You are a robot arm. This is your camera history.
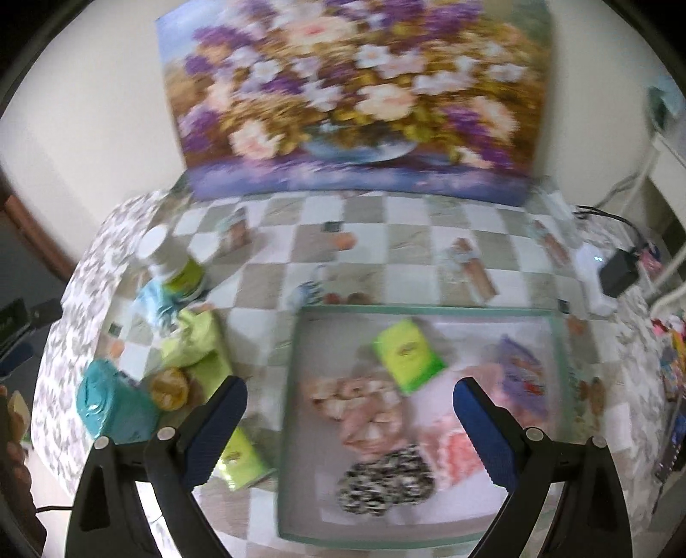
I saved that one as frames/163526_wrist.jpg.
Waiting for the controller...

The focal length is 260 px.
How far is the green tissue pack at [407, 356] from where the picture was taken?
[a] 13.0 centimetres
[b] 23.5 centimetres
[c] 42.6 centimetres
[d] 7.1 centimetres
[b]
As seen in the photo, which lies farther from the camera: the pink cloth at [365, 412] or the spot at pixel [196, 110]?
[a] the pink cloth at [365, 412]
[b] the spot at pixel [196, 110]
[b]
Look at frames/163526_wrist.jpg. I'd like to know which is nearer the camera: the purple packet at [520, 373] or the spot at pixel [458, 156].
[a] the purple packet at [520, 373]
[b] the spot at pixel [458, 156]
[a]
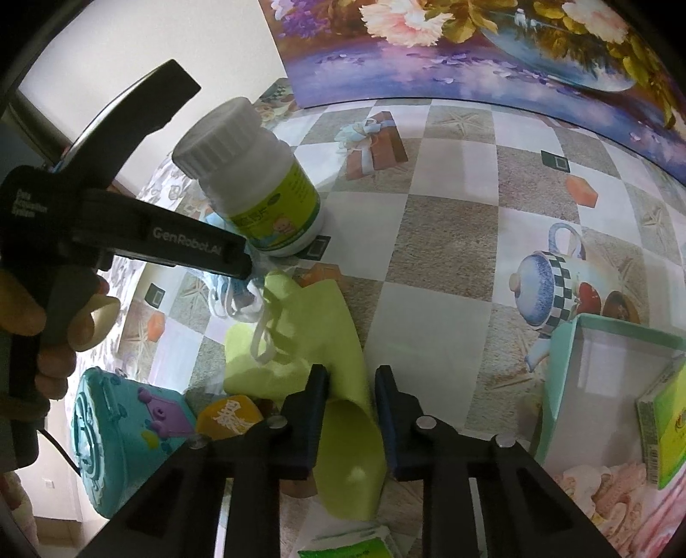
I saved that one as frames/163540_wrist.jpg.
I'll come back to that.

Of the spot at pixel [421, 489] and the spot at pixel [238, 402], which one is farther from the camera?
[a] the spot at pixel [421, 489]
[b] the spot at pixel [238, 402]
[b]
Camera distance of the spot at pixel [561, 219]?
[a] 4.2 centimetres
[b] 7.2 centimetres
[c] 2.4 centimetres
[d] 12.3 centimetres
[d]
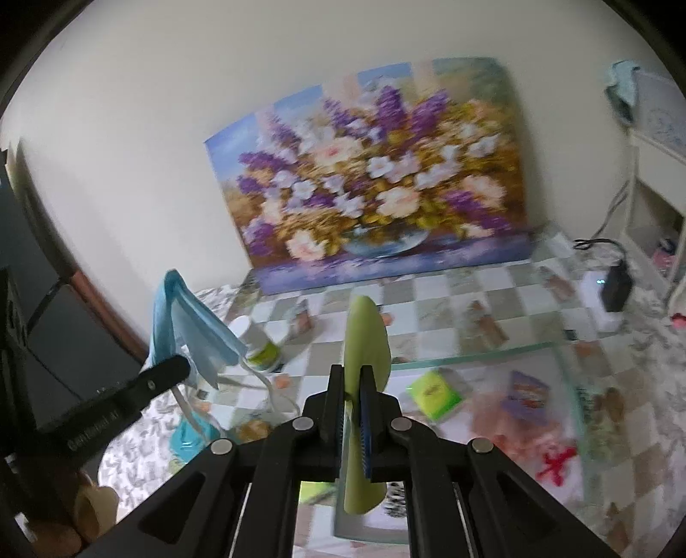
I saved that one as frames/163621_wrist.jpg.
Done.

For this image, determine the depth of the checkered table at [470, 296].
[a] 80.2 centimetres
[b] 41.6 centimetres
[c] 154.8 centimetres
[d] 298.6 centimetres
[b]
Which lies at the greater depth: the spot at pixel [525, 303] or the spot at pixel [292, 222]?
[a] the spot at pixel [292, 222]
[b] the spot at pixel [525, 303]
[a]
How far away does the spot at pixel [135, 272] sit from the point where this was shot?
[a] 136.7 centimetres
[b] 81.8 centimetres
[b]
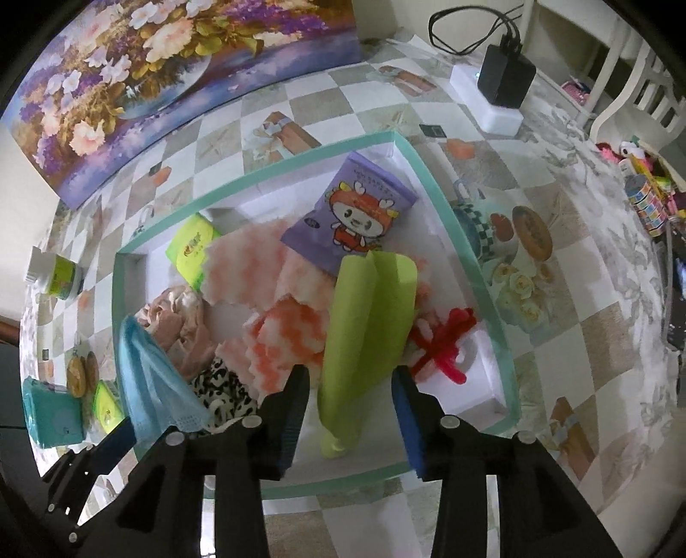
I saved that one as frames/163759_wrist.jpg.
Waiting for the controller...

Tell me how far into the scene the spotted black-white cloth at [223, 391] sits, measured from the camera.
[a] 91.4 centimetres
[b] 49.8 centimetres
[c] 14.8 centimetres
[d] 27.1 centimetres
[c]
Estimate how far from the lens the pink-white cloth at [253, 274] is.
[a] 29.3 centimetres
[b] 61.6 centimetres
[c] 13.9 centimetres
[c]
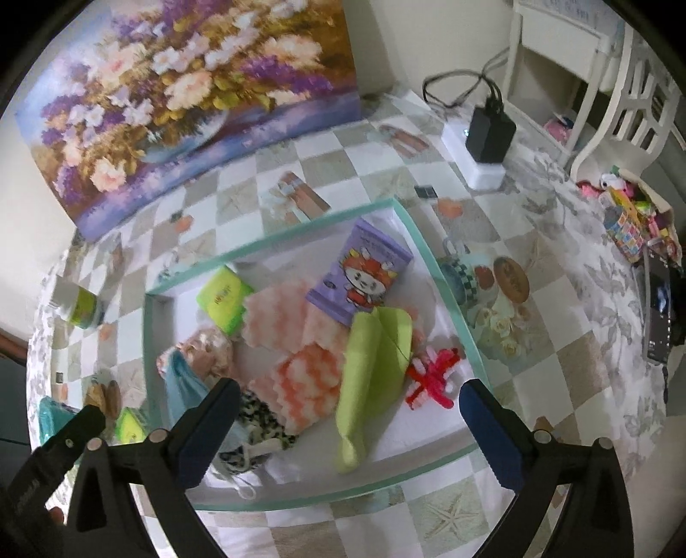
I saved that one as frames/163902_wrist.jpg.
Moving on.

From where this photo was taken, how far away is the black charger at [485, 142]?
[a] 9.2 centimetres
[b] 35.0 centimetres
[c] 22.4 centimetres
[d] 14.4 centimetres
[c]
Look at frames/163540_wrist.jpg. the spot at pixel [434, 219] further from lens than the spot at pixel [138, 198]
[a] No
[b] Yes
[a]
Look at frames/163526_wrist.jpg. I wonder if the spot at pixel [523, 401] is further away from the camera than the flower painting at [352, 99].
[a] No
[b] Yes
[a]
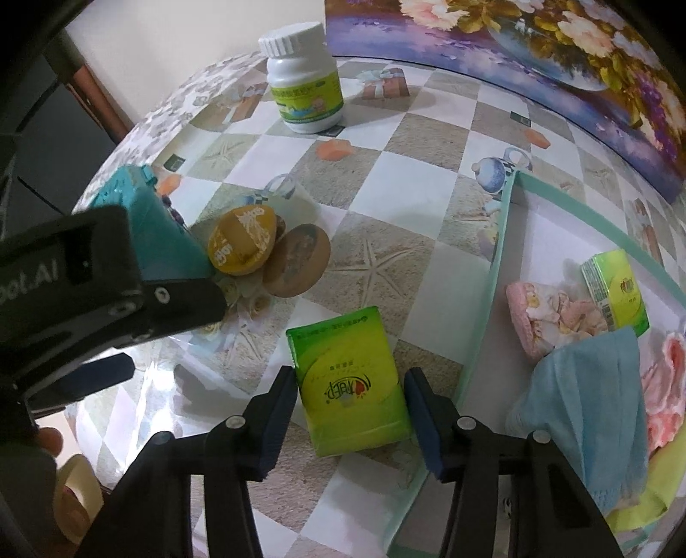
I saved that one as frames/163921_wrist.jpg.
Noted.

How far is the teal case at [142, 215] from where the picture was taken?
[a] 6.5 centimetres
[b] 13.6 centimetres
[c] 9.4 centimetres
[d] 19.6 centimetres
[c]
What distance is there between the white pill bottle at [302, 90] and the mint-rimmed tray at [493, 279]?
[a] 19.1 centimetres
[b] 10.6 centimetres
[a]
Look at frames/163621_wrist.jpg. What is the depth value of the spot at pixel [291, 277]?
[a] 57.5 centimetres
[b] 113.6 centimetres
[a]
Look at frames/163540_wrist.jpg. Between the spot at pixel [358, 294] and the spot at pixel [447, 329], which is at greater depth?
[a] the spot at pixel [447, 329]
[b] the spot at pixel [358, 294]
[b]
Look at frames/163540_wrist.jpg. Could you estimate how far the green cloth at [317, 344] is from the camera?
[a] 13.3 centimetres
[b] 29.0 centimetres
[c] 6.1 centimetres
[a]
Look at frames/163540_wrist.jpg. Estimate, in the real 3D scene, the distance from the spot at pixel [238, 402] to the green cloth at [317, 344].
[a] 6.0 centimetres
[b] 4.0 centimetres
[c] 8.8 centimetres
[a]
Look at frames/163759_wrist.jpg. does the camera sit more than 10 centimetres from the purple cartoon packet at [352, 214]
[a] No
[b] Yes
[b]
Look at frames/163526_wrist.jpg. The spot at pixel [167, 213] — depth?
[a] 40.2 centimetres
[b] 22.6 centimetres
[a]
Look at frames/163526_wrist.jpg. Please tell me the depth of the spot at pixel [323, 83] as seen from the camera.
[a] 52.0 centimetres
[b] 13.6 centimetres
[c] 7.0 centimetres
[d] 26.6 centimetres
[d]
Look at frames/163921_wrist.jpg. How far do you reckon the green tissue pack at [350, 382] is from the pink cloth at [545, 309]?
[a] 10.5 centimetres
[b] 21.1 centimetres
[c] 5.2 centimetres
[a]
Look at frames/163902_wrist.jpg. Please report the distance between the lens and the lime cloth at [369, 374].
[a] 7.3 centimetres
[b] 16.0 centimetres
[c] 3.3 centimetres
[b]
